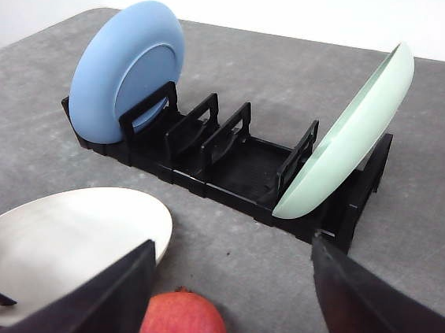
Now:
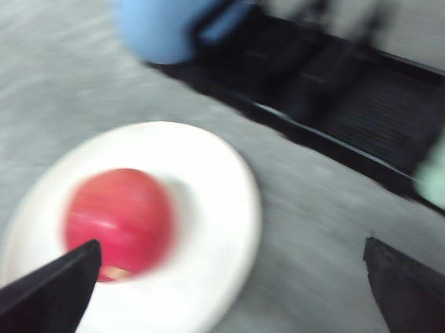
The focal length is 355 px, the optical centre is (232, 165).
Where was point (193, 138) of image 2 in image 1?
[123, 193]
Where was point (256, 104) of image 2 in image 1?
[170, 169]
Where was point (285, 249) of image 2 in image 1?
[190, 264]
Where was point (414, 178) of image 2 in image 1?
[270, 208]
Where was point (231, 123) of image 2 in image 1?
[152, 185]
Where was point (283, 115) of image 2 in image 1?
[190, 176]
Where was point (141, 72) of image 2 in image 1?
[81, 152]
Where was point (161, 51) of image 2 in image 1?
[100, 133]
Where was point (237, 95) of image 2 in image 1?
[157, 164]
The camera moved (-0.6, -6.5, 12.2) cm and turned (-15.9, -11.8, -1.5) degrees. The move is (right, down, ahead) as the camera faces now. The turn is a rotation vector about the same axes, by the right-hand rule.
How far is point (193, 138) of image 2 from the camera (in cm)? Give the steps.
Match in image 1: (123, 193)
Lens distortion: small
Corrected for the turn = (123, 193) rotated by (15.9, 11.8, 1.5) degrees = (199, 92)
Shift in y = 92 - 138 = -46 px
Pixels from centre = 92 - 165 = -73 px
Depth = (focal length · move down - pixels from centre · move ahead) / shift = (355 · (-6.5) - (-73) · 12.2) / (-46) = (-2307.5 - (-890.6)) / (-46) = -1416.9 / (-46) = 30.8 cm
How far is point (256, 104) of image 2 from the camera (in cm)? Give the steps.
Match in image 1: (170, 169)
Lens distortion: small
Corrected for the turn = (170, 169) rotated by (15.9, 11.8, 1.5) degrees = (245, 68)
Shift in y = 68 - 104 = -36 px
Pixels from centre = 68 - 165 = -97 px
Depth = (focal length · move down - pixels from centre · move ahead) / shift = (355 · (-6.5) - (-97) · 12.2) / (-36) = (-2307.5 - (-1183.4)) / (-36) = -1124.1 / (-36) = 31.2 cm
